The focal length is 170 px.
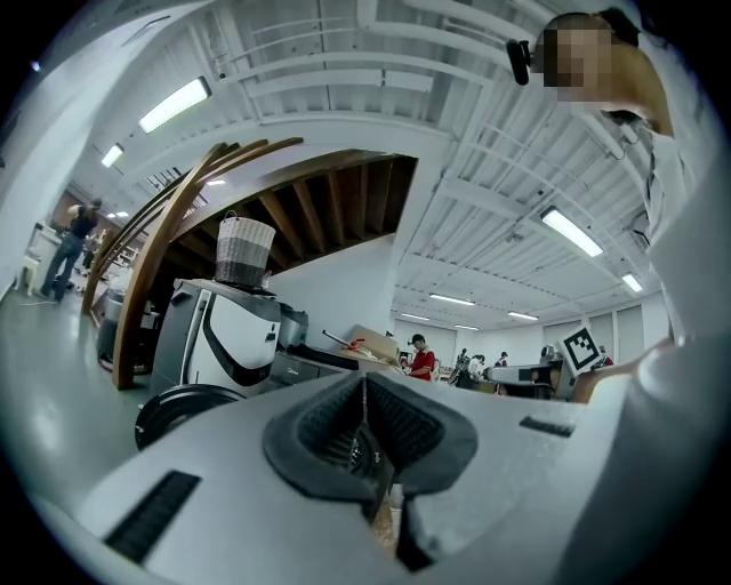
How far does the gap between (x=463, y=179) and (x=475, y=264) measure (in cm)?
202.3

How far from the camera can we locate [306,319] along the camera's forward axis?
1.80m

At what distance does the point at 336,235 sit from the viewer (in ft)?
6.73

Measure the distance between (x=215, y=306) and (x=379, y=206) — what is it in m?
1.78

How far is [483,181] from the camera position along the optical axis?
139.3cm

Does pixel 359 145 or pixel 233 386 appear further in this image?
pixel 359 145

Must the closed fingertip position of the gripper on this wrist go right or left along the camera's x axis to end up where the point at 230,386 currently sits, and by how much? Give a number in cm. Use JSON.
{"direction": "left", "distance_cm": 69.6}

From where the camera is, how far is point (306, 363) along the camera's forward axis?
0.64 meters

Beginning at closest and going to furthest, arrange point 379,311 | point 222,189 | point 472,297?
point 222,189, point 379,311, point 472,297

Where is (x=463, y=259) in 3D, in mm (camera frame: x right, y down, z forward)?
(1847, -563, 2951)

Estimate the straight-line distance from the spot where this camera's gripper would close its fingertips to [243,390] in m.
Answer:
1.02

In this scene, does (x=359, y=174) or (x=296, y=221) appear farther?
(x=296, y=221)

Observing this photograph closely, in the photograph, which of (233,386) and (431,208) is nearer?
(233,386)

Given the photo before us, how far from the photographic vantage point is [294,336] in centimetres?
155.9

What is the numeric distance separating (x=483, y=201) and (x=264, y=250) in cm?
198.8

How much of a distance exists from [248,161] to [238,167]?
10.8cm

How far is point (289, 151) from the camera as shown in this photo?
3.736 feet

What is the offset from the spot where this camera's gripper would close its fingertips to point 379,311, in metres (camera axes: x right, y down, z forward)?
(0.196, 0.230, 2.152)

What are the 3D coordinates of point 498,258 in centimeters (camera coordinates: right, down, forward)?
(238.2, -55.5, 259.4)

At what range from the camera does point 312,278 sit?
223.0 cm

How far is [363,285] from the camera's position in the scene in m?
2.31

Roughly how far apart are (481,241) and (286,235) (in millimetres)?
2708

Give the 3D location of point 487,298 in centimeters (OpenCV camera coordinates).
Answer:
(345.2, 24.9, 426.2)

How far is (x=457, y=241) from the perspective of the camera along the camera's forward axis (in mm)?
2492

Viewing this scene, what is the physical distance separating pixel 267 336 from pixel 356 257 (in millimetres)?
1662

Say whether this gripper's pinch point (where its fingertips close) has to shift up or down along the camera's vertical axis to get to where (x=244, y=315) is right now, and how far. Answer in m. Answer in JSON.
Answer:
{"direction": "down", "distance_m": 0.084}

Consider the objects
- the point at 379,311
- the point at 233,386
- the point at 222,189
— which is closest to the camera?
the point at 233,386
